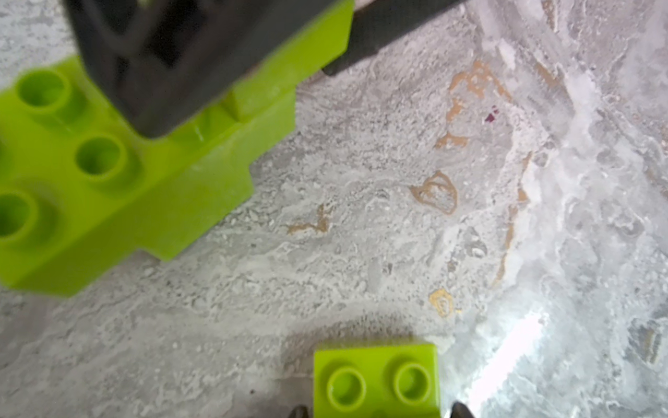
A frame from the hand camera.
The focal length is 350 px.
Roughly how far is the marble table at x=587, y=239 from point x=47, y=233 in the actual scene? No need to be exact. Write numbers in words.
One hundred forty-nine millimetres
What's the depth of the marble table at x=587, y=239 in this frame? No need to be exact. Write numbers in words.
One hundred fifteen millimetres
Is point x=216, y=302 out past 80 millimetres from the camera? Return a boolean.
True
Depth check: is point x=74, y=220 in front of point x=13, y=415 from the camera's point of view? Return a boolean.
True
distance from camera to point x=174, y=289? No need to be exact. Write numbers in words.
One hundred ten millimetres
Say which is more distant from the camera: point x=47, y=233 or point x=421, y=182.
Point x=421, y=182
